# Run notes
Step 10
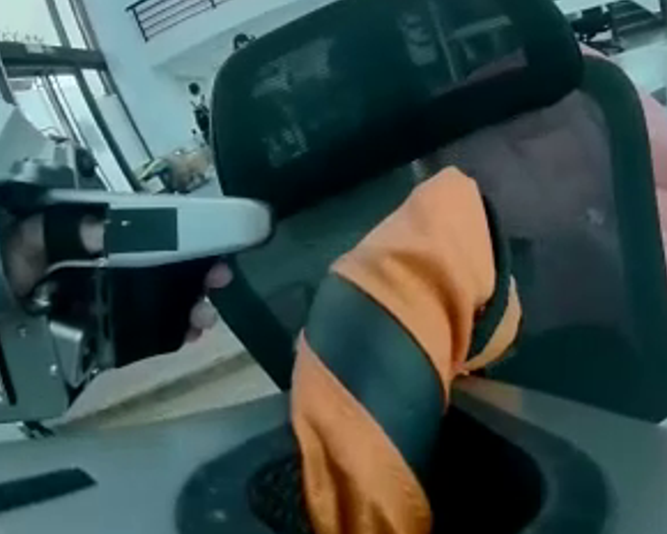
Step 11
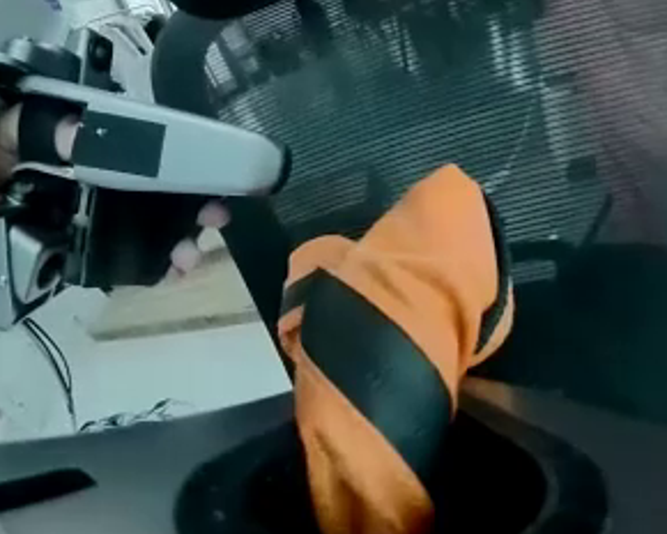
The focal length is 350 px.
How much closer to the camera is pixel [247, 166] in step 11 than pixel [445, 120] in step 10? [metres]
0.184 meters
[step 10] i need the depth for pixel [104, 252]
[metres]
0.154 meters
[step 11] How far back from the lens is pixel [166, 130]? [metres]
0.120 meters
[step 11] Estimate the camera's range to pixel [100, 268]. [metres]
0.175 meters
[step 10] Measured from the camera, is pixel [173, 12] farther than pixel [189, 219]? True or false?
true
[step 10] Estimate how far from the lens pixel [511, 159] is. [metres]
0.338 meters
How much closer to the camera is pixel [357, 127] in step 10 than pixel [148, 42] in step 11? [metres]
2.483 meters
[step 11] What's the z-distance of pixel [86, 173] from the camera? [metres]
0.118 meters
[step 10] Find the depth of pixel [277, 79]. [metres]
0.287 meters
